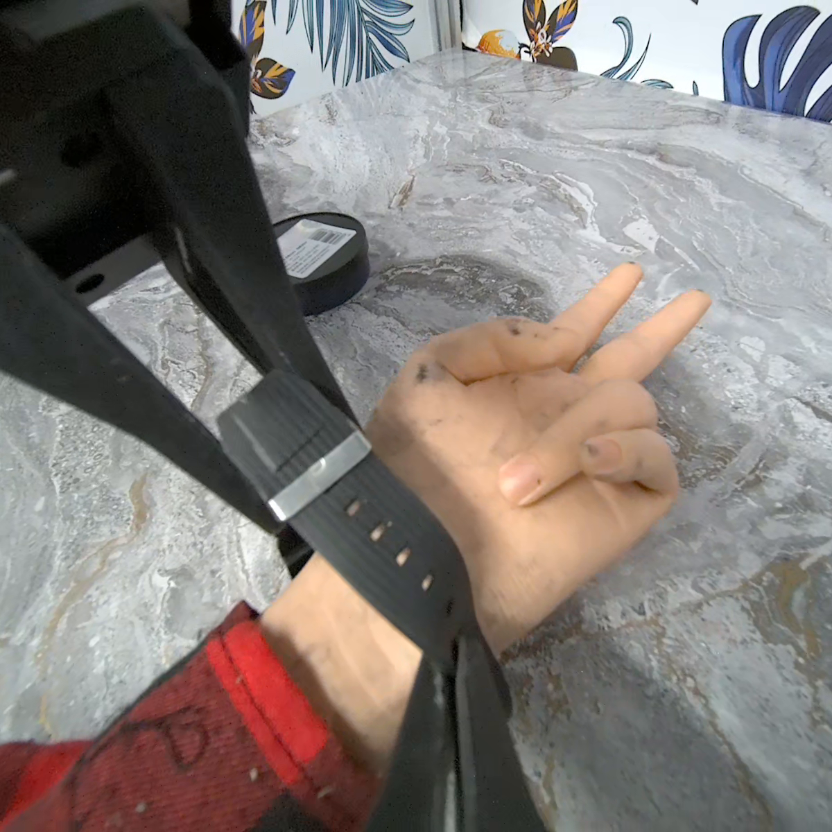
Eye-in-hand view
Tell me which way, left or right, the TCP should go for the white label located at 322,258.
left
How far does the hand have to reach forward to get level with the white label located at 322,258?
about 22.1 centimeters
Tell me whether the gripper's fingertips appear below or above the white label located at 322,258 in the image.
below
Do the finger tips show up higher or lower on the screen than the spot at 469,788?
higher
